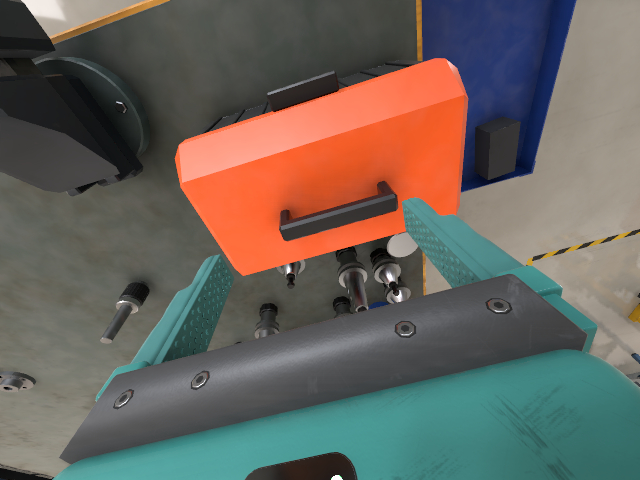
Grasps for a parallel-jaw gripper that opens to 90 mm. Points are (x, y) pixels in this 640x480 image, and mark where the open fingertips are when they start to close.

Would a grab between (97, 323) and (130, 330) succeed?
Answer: Yes

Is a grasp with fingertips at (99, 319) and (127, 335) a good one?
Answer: Yes

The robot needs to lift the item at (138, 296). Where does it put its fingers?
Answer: [[96, 322], [131, 329]]

